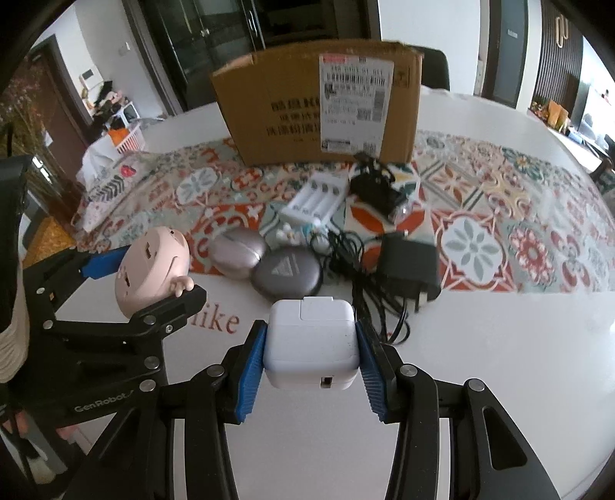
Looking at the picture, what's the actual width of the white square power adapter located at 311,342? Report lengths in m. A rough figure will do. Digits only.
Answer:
0.04
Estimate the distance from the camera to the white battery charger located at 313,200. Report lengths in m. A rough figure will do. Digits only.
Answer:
0.25
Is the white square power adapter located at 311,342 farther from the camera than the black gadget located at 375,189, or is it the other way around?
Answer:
black gadget
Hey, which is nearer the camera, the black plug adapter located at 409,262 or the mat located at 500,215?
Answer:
black plug adapter
